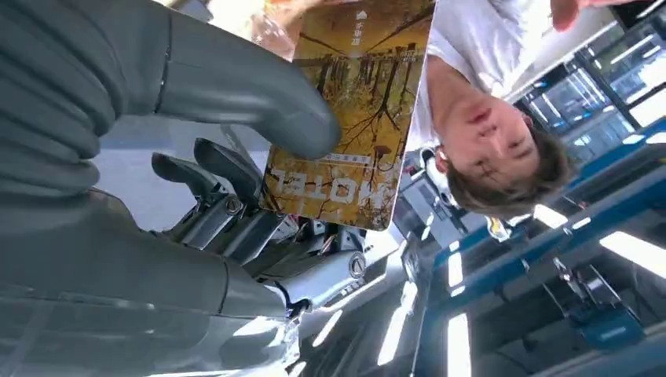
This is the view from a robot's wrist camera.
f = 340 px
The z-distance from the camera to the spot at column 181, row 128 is 1.51 m.
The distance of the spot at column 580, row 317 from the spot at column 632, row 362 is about 0.30 m.
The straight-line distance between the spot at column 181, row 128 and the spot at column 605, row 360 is 2.56 m.
